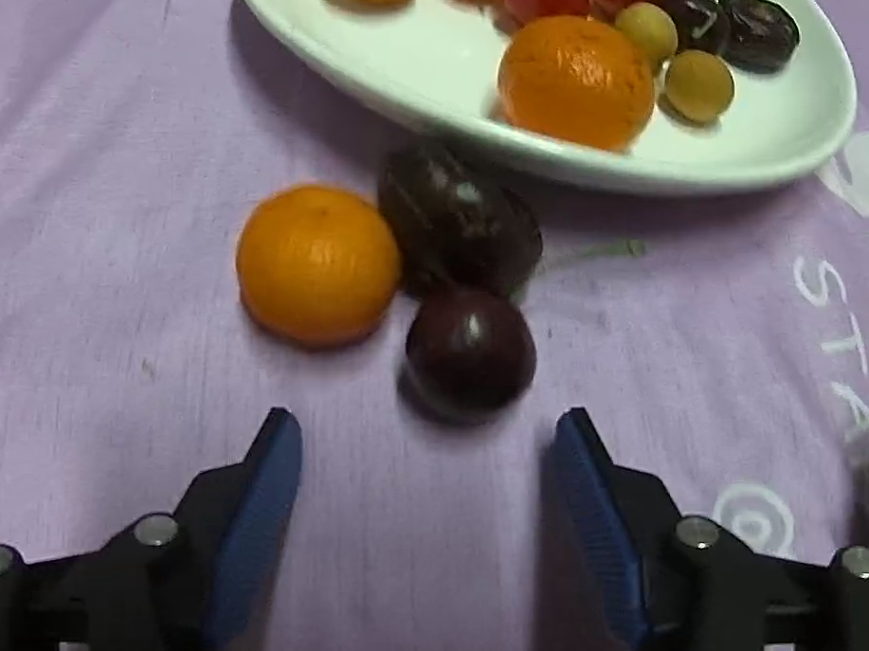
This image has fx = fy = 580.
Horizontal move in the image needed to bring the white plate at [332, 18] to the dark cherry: right.
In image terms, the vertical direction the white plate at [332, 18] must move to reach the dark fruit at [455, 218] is down.
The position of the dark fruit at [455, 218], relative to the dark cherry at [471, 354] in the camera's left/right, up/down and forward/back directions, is 0 in to the left, 1 in up and 0 in forward.
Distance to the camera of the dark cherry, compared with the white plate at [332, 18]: closer.
